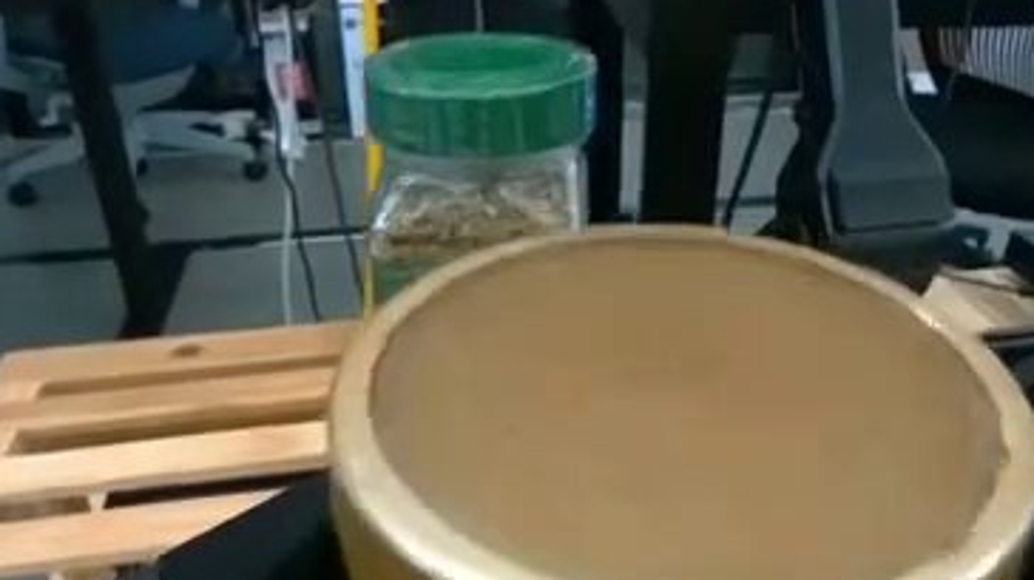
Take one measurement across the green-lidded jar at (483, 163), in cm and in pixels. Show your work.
Real span ≈ 3.8 cm
Edge pixels: (384, 167), (580, 161)
Span in the image = √((580 − 384)² + (167 − 161)²) = 196 px
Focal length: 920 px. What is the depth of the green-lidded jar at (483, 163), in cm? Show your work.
Depth = focal length × real span ÷ span in the image = 920 × 3.8 ÷ 196 = 17.8 cm
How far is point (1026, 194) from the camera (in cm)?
163.0
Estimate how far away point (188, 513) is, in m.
0.220
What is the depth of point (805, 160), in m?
0.446
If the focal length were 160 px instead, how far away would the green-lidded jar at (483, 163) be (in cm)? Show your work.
Depth = focal length × real span ÷ span in the image = 160 × 3.8 ÷ 196 = 3.1 cm
